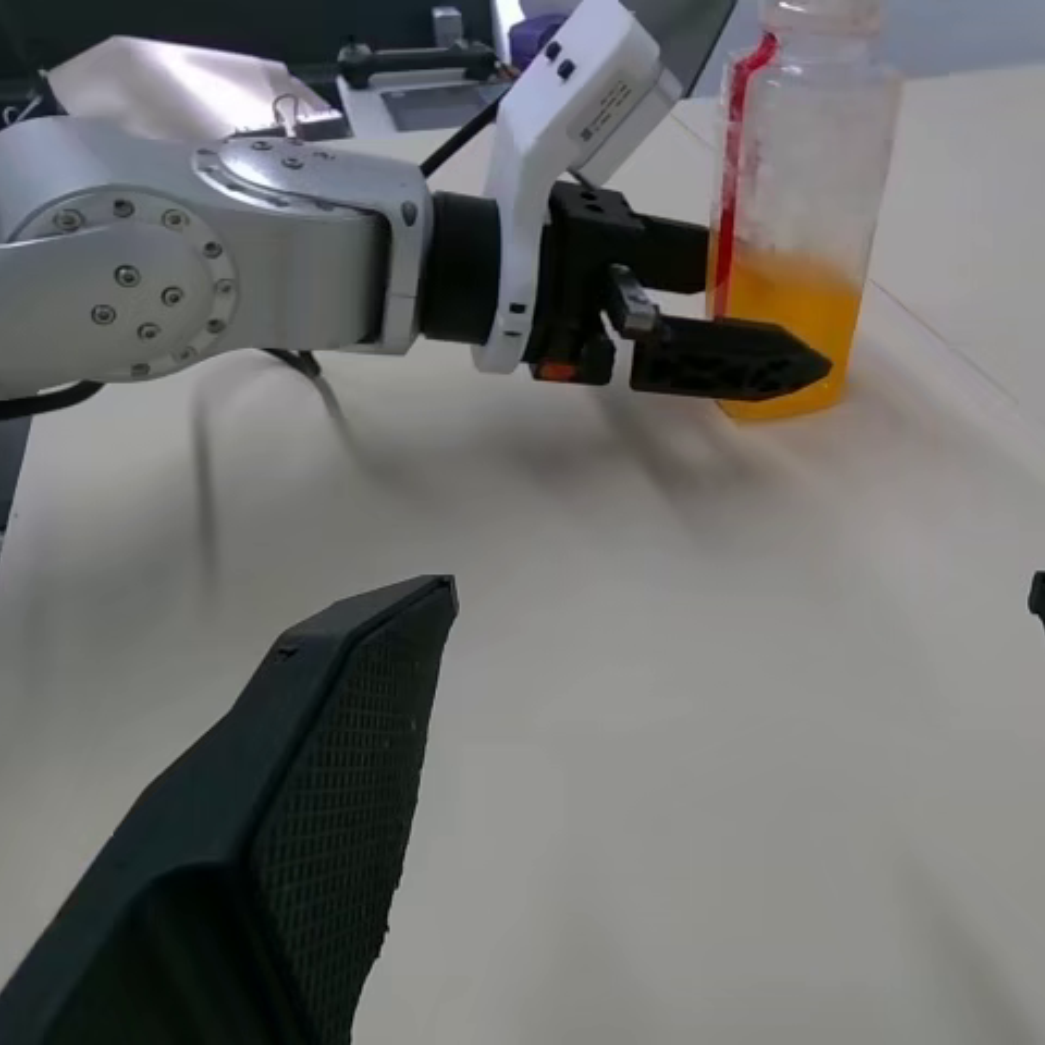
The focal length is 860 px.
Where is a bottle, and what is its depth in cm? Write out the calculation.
Position in the image: (795, 210)
Edges: (718, 201), (878, 218)
Apparent span = sqrt((878 - 718)^2 + (218 - 201)^2) = 161 px
Physical span ≈ 5.9 cm
Distance from the camera = focal length * physical span / apparent span = 860 * 5.9 / 161 = 31.5 cm
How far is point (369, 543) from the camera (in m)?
0.292
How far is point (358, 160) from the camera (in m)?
0.269
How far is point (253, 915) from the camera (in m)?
0.057
